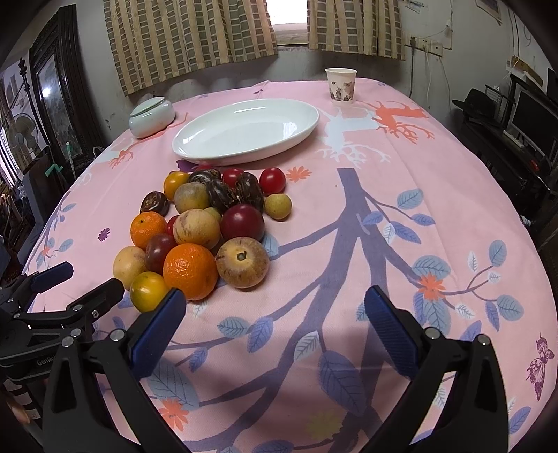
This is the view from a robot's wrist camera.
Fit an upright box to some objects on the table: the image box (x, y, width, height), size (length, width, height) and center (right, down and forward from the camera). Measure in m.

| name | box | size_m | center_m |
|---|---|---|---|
| round brown fruit | [216, 237, 54, 52] | [0.039, 0.032, 0.031] | [-0.027, 0.033, 0.167] |

